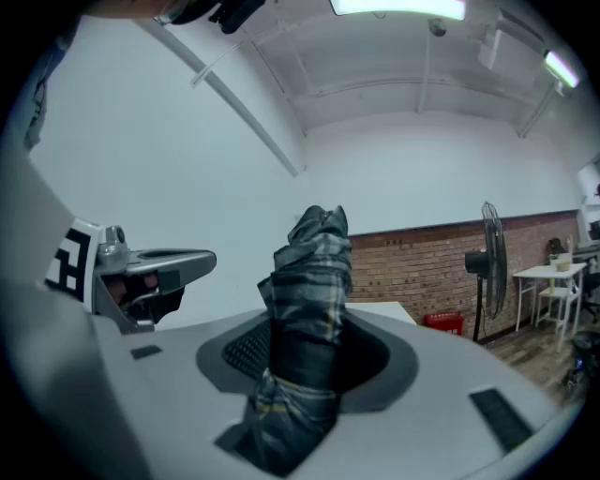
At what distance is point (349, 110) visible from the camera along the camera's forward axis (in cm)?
155.9

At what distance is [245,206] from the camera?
32.22 inches

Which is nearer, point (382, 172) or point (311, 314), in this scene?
point (311, 314)

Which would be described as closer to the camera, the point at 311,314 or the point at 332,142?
the point at 311,314

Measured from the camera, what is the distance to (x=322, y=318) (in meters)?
0.08

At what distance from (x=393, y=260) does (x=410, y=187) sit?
0.80m

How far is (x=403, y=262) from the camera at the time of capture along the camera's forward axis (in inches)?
50.48

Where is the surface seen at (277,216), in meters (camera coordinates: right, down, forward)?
(-0.216, -0.190, 1.154)

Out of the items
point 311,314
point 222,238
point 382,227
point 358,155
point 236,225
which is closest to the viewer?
point 311,314

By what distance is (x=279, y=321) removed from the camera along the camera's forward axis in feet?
0.29

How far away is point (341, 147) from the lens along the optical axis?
1641 mm

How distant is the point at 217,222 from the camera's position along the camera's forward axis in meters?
0.63

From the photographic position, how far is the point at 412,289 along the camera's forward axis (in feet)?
3.91

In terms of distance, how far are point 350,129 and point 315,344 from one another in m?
2.34

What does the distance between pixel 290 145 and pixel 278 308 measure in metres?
1.71

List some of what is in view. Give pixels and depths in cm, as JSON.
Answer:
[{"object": "umbrella", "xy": [311, 271], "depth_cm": 9.0}]

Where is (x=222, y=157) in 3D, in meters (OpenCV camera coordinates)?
(-0.447, -0.451, 0.661)

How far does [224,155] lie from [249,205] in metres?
0.34
